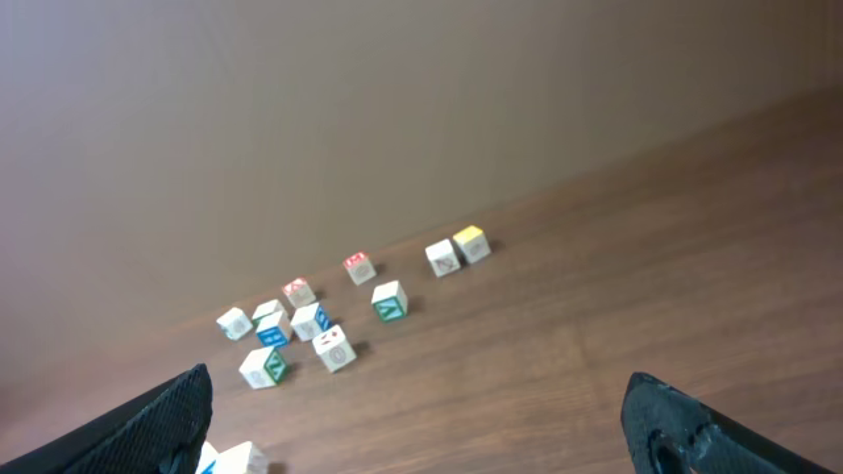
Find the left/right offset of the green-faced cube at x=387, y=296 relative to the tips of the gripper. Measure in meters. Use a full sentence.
Lining my fingers up with the green-faced cube at x=387, y=296 takes a sideways move of 0.034 meters to the left.
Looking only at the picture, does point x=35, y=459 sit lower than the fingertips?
Yes.
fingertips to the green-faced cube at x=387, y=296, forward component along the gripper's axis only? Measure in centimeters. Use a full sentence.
The fingertips would come level with the green-faced cube at x=387, y=296 after a forward move of 32.0 centimeters.
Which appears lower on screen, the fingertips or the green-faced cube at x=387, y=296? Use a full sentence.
In the photo, the fingertips appear lower than the green-faced cube at x=387, y=296.
